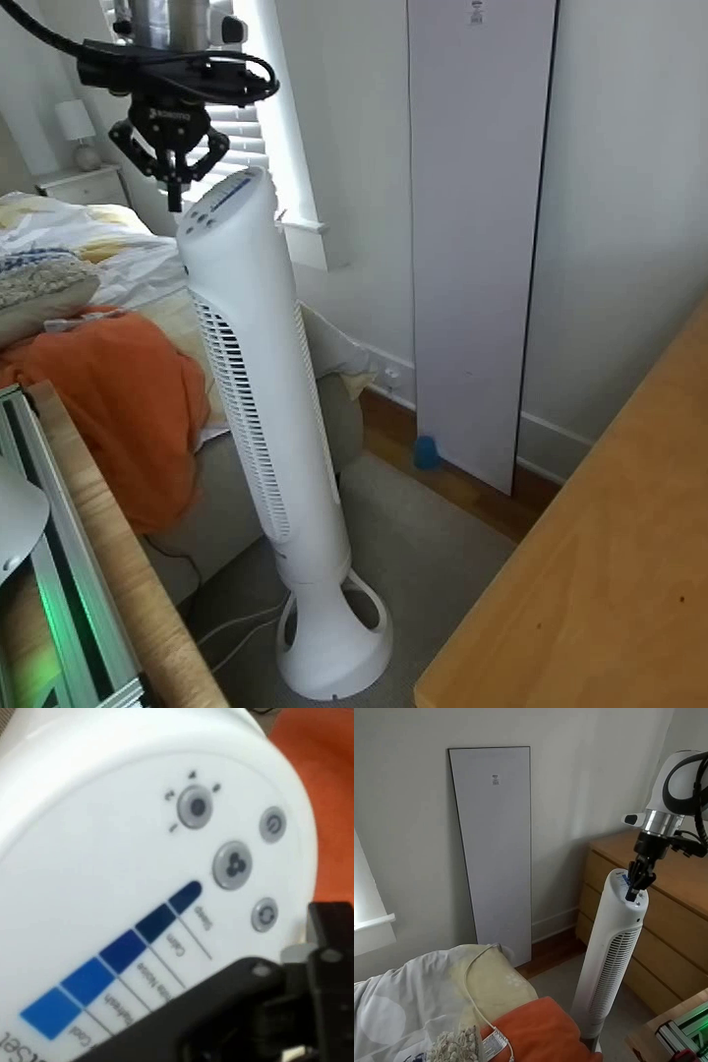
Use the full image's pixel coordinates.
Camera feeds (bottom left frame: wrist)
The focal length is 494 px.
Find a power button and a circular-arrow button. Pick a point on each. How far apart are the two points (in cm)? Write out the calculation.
Power button: pixel (273, 824), depth ≈ 16.7 cm
Circular-arrow button: pixel (264, 916), depth ≈ 17.4 cm
Difference in the image plane ≈ 3.2 cm
Depth difference = 17.4 − 16.7 = 0.7 cm
Total distance = √(difference in the image plane² + depth difference²) = √(3.2² + 0.7²) = 3.3 cm
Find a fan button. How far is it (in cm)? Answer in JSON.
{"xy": [232, 867], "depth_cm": 15.9}
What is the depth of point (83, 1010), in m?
0.14
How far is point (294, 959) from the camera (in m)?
0.15
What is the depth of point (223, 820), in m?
0.15
